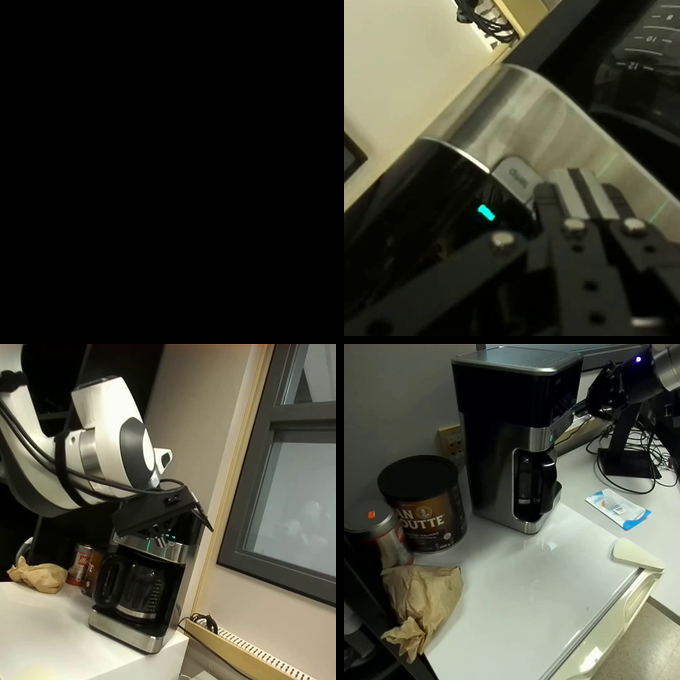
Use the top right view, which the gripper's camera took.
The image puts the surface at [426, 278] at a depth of 106 mm.
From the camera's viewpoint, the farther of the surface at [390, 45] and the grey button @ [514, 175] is the surface at [390, 45].
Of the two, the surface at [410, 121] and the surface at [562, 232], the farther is the surface at [410, 121].
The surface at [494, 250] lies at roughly 117 mm from the camera.
